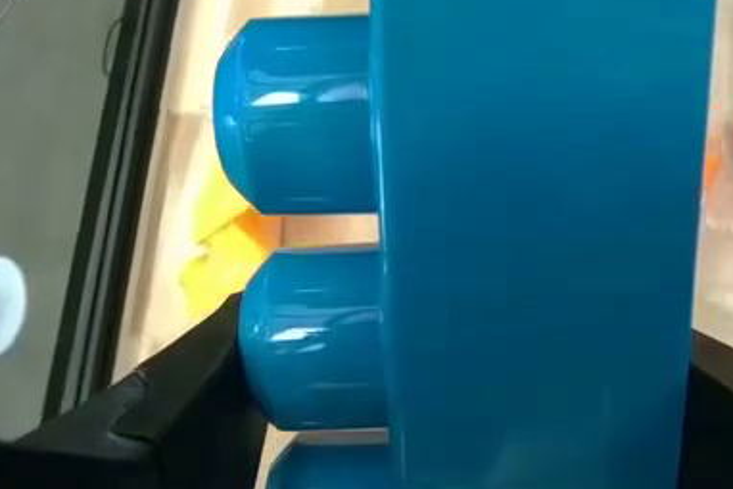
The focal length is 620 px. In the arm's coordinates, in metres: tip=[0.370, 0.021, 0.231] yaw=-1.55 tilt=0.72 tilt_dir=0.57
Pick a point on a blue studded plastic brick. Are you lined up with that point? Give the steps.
Blue studded plastic brick: at (540, 192)
Going straight down, the gripper lands at: (446, 323)
Offset right in the image ≈ 0.024 m
Offset up in the image ≈ 0.011 m
Image right, in the arm's axes = (cos(yaw), sin(yaw)) = (cos(-1.55), sin(-1.55)) = (0.021, -1.000)
Image up, in the arm's axes = (-sin(yaw), cos(yaw)) = (1.000, 0.021)
Move = offset right · image right + offset up · image up = 0.024 · (0.021, -1.000) + 0.011 · (1.000, 0.021) = (0.012, -0.024) m
Goal = tip + move = (0.370, 0.021) + (0.012, -0.024) = (0.382, -0.003) m
Length of the move = √(0.012² + (-0.024)²) = 0.027 m
Lined up (within 0.02 m)? 0.027 ≥ 0.02, so no
